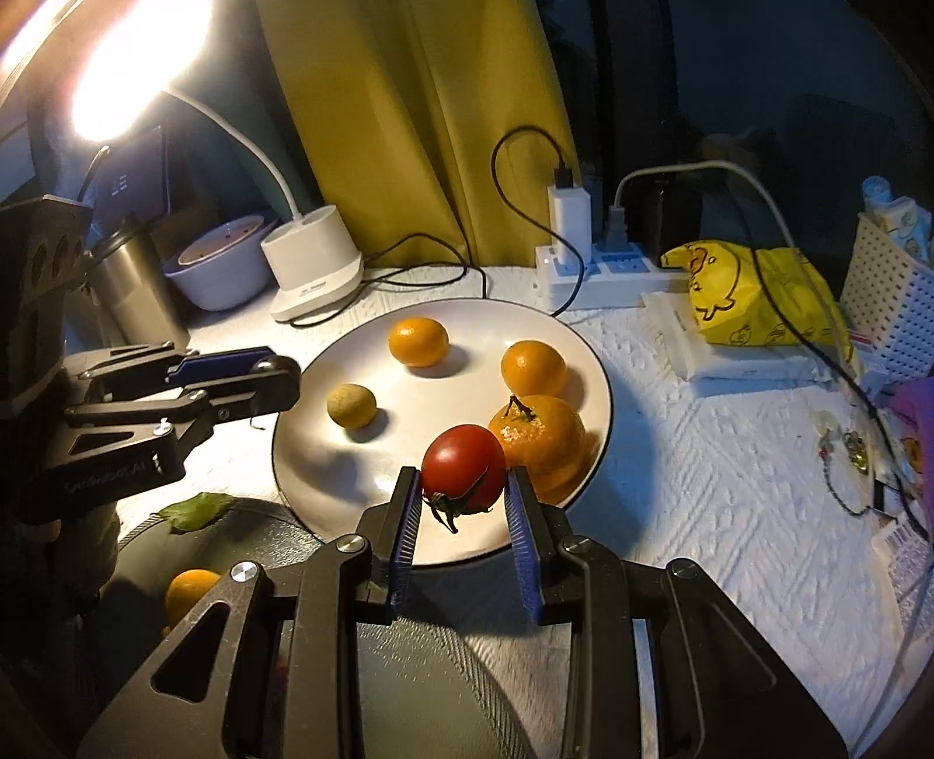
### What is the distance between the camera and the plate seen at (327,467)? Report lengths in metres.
0.181 metres.

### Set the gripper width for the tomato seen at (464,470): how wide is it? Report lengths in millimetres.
31 millimetres.

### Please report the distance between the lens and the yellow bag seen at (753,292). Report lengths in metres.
0.151 metres.

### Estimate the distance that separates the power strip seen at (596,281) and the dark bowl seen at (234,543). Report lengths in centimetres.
29.3 centimetres.

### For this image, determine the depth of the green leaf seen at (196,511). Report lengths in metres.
0.166 metres.

